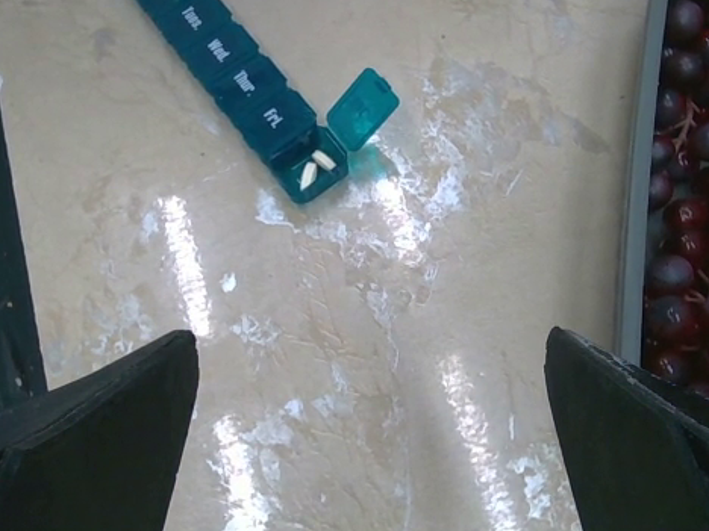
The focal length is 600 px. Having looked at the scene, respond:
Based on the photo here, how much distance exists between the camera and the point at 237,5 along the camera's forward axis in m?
0.381

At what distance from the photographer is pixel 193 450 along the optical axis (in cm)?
30.6

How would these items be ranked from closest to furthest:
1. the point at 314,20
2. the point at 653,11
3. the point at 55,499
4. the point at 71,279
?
the point at 55,499
the point at 653,11
the point at 71,279
the point at 314,20

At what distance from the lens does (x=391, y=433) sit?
0.302m

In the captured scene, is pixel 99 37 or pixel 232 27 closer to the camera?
pixel 232 27

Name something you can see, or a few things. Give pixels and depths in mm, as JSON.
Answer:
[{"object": "fruit tray", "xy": [632, 200], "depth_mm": 264}]

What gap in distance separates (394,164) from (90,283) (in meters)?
0.183

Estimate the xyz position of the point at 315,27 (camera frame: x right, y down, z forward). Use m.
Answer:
(-0.024, -0.148, 0.373)

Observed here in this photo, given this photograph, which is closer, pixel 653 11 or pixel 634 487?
pixel 634 487

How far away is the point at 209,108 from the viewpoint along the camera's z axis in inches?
14.22

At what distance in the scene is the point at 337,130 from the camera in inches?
12.84

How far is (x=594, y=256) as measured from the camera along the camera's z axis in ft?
1.056

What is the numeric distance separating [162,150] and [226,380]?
142mm

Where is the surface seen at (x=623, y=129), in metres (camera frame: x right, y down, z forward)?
(0.157, -0.080, 0.342)

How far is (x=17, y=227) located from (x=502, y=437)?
0.296m

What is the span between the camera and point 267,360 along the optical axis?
0.316m

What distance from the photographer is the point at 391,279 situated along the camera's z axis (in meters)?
0.325

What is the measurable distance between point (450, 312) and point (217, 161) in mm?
161
